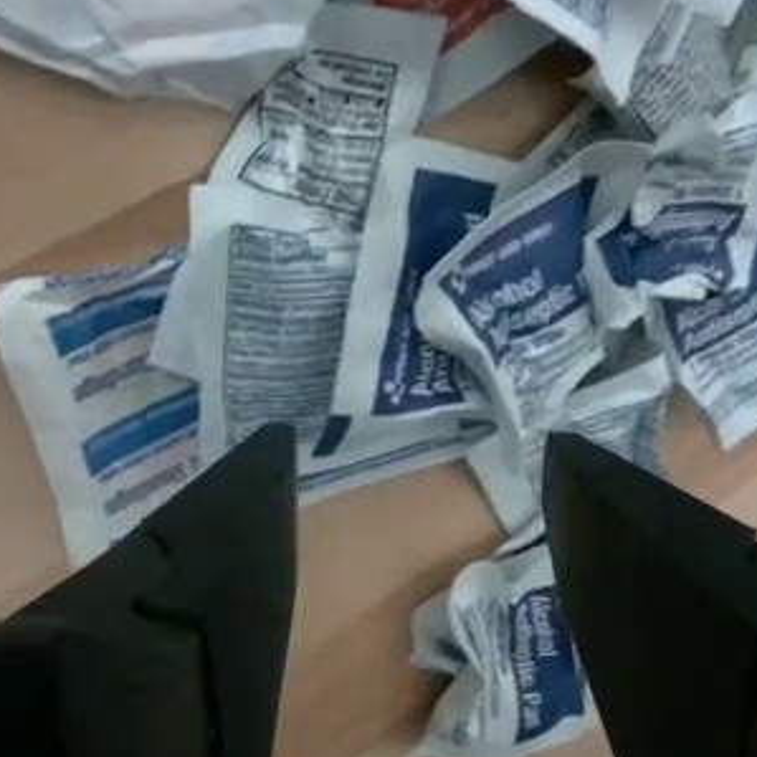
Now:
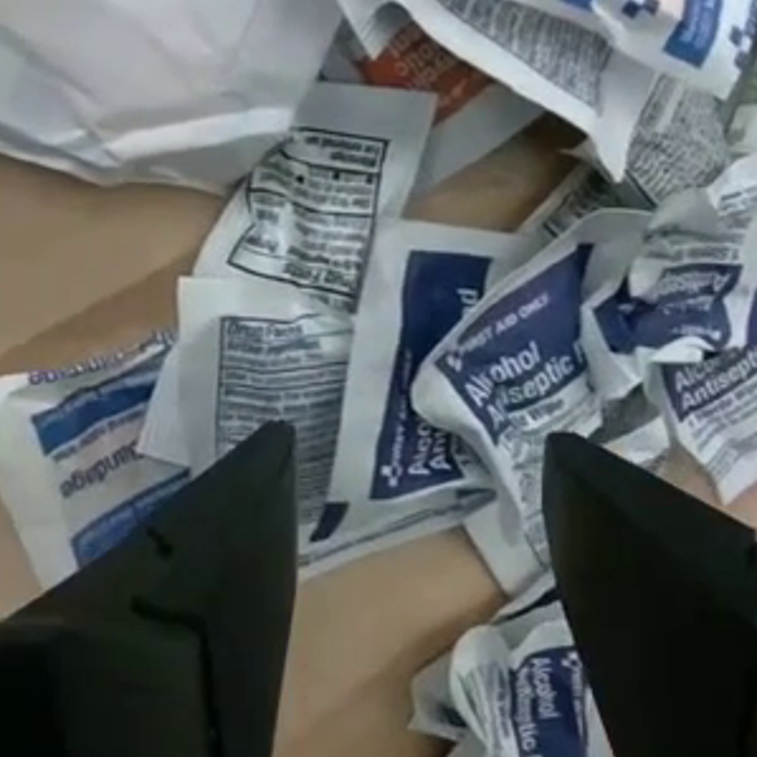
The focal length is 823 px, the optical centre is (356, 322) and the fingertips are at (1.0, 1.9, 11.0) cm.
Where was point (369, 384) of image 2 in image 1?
[373, 300]
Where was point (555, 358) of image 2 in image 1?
[558, 286]
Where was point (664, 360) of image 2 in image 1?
[666, 295]
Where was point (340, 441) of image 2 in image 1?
[343, 357]
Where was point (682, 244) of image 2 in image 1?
[686, 180]
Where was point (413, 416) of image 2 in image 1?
[417, 335]
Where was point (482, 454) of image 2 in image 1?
[484, 379]
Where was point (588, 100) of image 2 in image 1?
[593, 24]
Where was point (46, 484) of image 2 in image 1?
[60, 388]
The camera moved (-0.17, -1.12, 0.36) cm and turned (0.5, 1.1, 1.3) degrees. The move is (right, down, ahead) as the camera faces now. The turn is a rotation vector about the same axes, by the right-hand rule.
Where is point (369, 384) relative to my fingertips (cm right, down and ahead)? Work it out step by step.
Match in image 1: (373, 300)
Lens distortion: small
Corrected for the turn = (373, 300) rotated by (-0.5, -1.1, -1.3) degrees = (357, 307)
Parallax in y = 307 - 384 = -77 px
Pixels from centre = 307 - 322 = -15 px
Depth = (focal length * move down - pixels from centre * move ahead) / parallax = (823 * (-1.12) - (-15) * 0.36) / (-77) = (-921.76 - (-5.4)) / (-77) = -916.36 / (-77) = 11.9 cm
Right of the camera = (x - centre x) * depth / focal length = (369 - 356) * 11.9 / 823 = 0.2 cm
Down from the camera = (y - centre y) * depth / focal length = (384 - 322) * 11.9 / 823 = 0.9 cm
Offset = (right, down, depth) - fingertips = (0.2, 0.9, 11.9) - (1.0, 1.9, 11.0) = (-0.8, -1.0, 0.9) cm
Would closing now pinch that exact spot? maybe
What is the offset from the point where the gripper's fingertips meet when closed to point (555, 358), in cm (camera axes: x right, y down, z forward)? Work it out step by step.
Match in image 1: (558, 286)
Lens distortion: small
Corrected for the turn = (558, 286) rotated by (-0.5, -1.1, -1.3) degrees = (540, 289)
Parallax in y = 289 - 358 = -69 px
Pixels from centre = 289 - 322 = -33 px
Depth = (focal length * move down - pixels from centre * move ahead) / parallax = (823 * (-1.12) - (-33) * 0.36) / (-69) = (-921.76 - (-11.88)) / (-69) = -909.88 / (-69) = 13.2 cm
Right of the camera = (x - centre x) * depth / focal length = (555 - 356) * 13.2 / 823 = 3.2 cm
Down from the camera = (y - centre y) * depth / focal length = (358 - 322) * 13.2 / 823 = 0.6 cm
Offset = (right, down, depth) - fingertips = (3.2, 0.6, 13.2) - (1.0, 1.9, 11.0) = (2.2, -1.3, 2.2) cm
Would closing now pinch that exact spot? no
